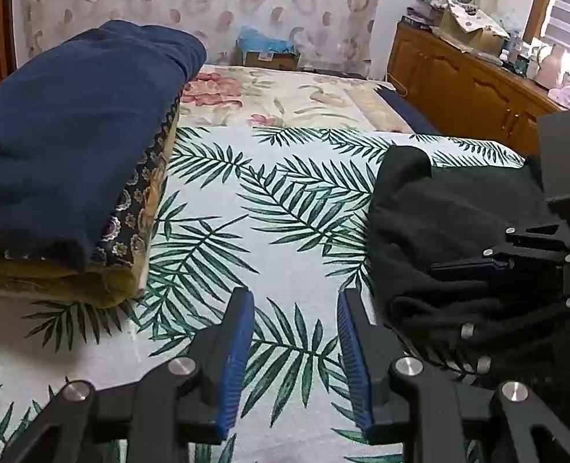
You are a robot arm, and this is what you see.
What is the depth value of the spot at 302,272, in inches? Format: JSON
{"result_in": 9.9}
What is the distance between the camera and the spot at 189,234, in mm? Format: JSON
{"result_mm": 261}
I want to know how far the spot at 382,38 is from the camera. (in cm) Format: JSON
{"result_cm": 204.5}
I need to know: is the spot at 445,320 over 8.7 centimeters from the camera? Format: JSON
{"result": true}
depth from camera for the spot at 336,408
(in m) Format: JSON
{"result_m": 0.178}
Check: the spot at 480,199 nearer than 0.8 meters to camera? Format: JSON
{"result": true}
